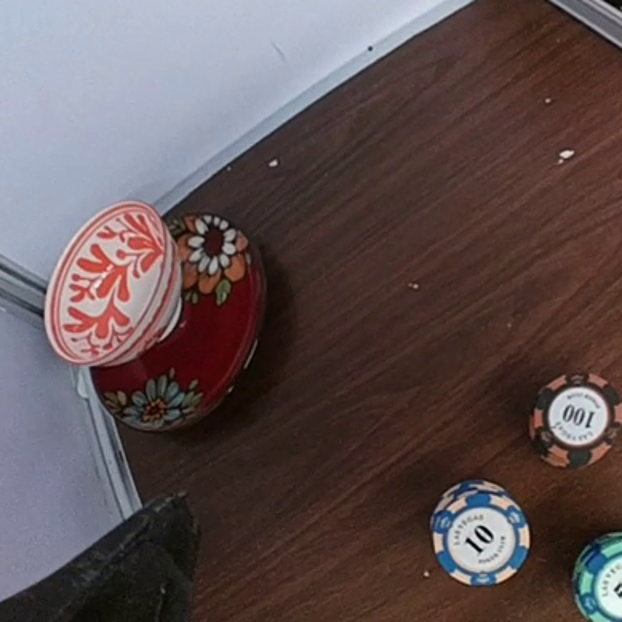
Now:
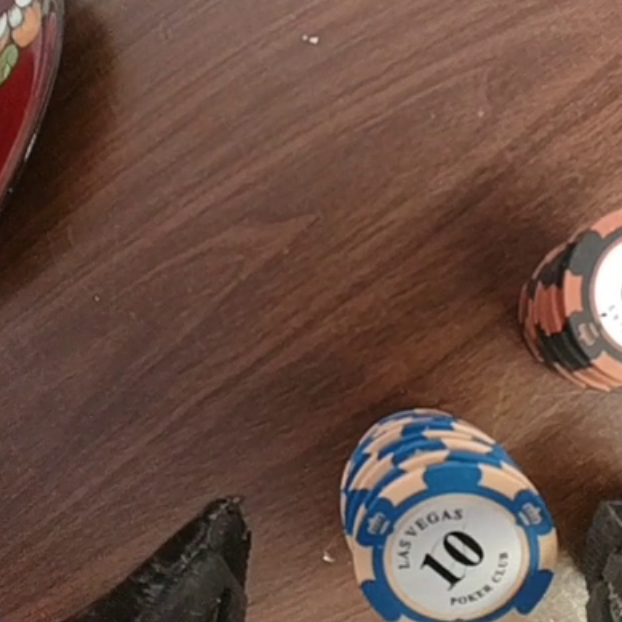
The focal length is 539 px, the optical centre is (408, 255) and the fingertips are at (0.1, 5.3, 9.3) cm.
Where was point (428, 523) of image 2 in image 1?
[467, 521]
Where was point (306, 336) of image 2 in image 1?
[418, 450]
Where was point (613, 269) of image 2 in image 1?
[558, 405]
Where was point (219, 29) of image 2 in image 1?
[360, 278]
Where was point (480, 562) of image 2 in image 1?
[492, 541]
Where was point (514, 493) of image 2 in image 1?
[506, 507]
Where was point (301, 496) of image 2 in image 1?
[413, 538]
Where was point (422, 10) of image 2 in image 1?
[476, 264]
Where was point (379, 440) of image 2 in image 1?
[449, 491]
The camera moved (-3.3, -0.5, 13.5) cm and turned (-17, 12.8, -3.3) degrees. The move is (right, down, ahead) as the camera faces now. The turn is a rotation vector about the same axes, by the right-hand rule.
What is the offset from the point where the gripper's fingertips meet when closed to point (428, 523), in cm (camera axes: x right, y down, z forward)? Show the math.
Same point in image 1: (467, 521)
Lens distortion: too large to triangulate
Estimated depth ≈ 9.4 cm
Right of the camera ≈ 0.4 cm
Down from the camera ≈ 5.1 cm
From the fingertips = (right, down, depth) - fingertips = (0.4, 5.1, 9.4) - (0.1, 5.3, 9.3) = (0.3, -0.2, 0.1) cm
Is that point where the fingertips would close? yes
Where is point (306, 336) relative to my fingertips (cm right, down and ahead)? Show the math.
Same point in image 1: (418, 450)
Lens distortion: too large to triangulate
Estimated depth ≈ 15.2 cm
Right of the camera = (x - centre x) × depth / focal length = (306 - 408) × 15.2 / 539 = -2.9 cm
Down from the camera = (y - centre y) × depth / focal length = (336 - 255) × 15.2 / 539 = 2.3 cm
From the fingertips = (right, down, depth) - fingertips = (-2.9, 2.3, 15.2) - (0.1, 5.3, 9.3) = (-3.0, -3.0, 5.9) cm
Is that point where the fingertips would close? no
